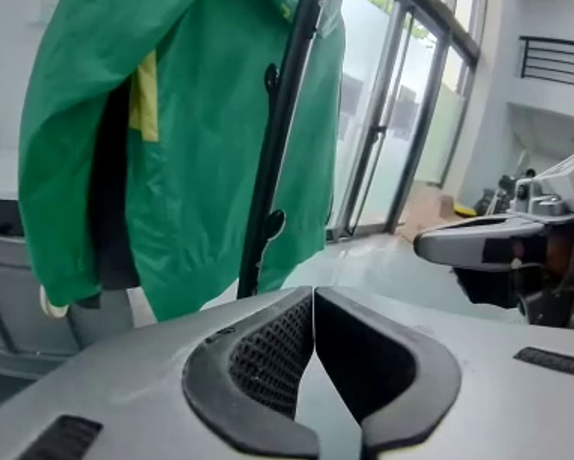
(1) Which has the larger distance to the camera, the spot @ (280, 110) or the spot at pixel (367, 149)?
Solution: The spot at pixel (367, 149).
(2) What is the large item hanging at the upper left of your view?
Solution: A green jacket
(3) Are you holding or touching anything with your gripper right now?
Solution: No, my gripper's fingers are closed with nothing between them.
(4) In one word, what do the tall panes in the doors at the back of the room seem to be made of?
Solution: Glass
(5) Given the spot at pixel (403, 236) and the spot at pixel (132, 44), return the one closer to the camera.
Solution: The spot at pixel (132, 44).
